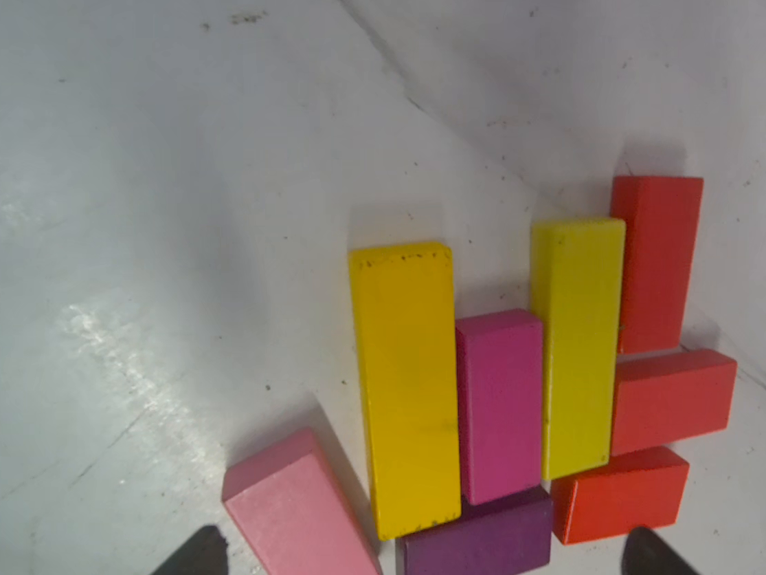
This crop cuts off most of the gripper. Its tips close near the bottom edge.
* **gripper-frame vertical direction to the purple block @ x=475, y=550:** down
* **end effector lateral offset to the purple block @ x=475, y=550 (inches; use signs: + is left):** -0.6
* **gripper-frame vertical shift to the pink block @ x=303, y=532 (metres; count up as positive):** -0.038
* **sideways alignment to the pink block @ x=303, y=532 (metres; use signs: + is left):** 0.039
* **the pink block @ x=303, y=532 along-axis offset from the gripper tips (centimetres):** 3.4
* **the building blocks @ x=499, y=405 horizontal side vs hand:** right
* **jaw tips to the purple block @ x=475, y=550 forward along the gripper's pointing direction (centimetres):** 4.8
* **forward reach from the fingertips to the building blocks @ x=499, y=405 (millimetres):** 61
